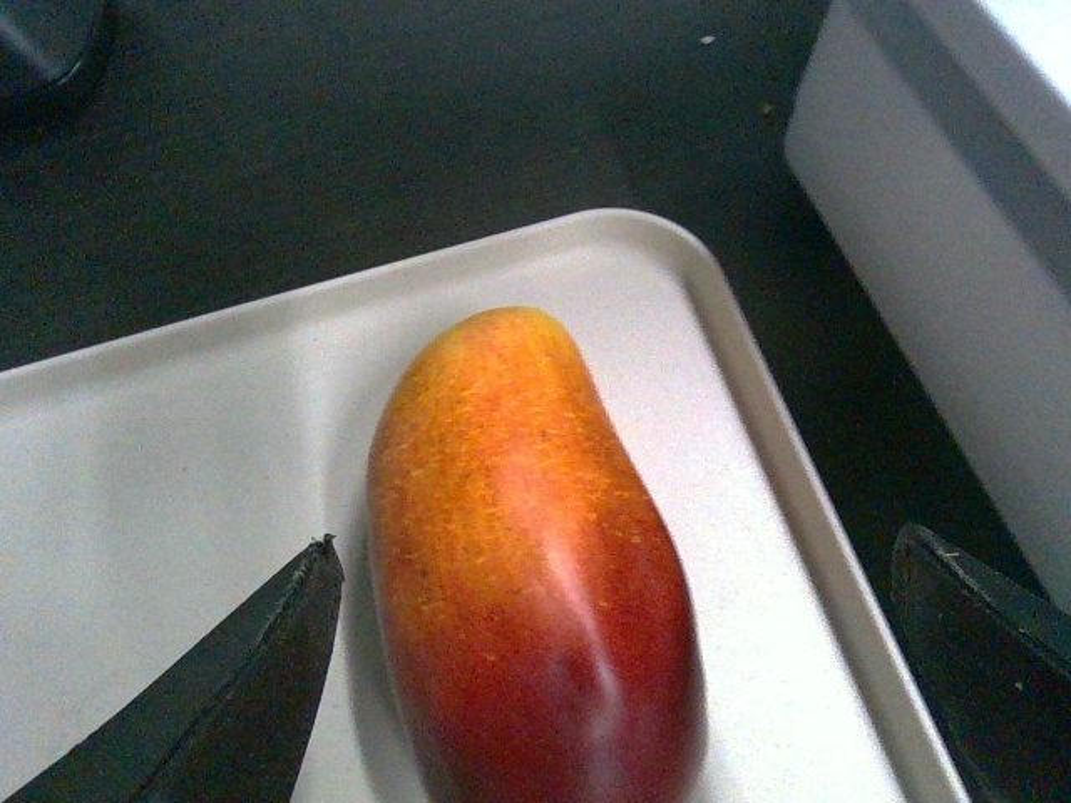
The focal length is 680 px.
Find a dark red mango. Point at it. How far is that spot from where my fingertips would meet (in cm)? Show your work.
Where the fingertips would meet: pixel (610, 569), depth: about 10.0 cm
Dark red mango: pixel (531, 567), depth: about 11.3 cm
Forward = object depth - fingertip depth = 11.3 - 10.0 = 1.3 cm
Right of the fingertips: about -1.2 cm
Down from the fingertips: about 0.3 cm
Distance = sqrt(forward^2 + right^2 + down^2) = sqrt(1.3^2 + (-1.2)^2 + 0.3^2) = 1.8 cm
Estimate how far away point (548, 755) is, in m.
0.11
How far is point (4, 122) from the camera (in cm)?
25.4
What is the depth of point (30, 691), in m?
0.17
